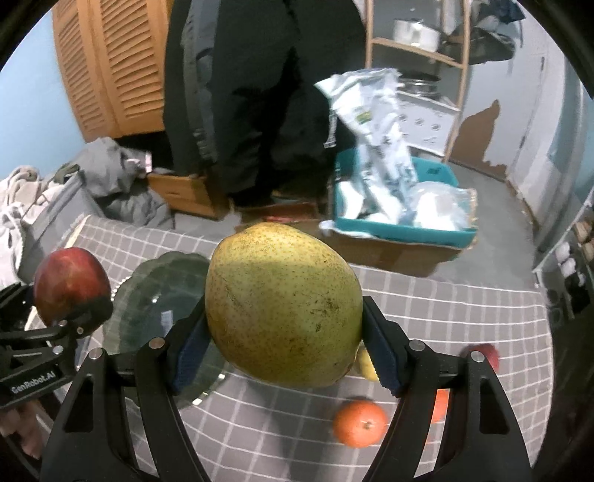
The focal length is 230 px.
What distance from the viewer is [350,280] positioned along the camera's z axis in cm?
9.8

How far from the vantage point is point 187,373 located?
0.067 meters

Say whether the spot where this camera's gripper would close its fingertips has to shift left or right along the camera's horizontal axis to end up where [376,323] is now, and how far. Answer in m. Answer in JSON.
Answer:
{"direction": "right", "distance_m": 0.036}

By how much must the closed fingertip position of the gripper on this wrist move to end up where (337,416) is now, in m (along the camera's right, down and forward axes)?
(0.055, 0.162, 0.067)

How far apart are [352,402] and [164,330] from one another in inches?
11.22

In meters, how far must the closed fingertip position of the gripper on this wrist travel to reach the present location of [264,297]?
0.051

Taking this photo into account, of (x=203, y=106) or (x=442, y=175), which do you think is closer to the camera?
(x=203, y=106)

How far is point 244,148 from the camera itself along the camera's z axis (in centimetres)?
48.6

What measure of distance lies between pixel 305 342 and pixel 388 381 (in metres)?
0.035

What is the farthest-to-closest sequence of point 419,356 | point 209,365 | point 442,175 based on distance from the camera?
point 442,175, point 209,365, point 419,356

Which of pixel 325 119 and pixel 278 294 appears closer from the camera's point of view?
pixel 278 294

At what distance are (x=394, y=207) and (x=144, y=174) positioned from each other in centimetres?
93.1

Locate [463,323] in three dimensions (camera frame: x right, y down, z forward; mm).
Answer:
(282, 134, 268)

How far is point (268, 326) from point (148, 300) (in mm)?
346

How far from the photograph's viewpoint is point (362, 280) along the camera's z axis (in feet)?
1.051

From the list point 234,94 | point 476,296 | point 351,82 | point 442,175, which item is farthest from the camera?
point 442,175

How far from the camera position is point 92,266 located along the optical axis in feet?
0.390

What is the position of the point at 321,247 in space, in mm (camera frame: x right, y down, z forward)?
(15, 3, 98)

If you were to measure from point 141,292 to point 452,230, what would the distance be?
64.3cm

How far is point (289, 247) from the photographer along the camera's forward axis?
9.1 centimetres

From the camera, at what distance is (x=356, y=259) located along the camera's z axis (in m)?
0.530

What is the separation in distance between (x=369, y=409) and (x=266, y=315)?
0.213 meters

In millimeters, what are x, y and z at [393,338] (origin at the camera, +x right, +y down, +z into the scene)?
(40, 38, 75)

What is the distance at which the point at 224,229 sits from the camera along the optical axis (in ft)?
2.950

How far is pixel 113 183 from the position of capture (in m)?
0.626

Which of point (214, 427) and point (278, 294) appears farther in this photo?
point (214, 427)

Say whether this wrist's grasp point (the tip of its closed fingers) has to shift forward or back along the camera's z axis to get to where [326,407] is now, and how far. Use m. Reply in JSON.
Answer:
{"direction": "forward", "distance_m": 0.096}
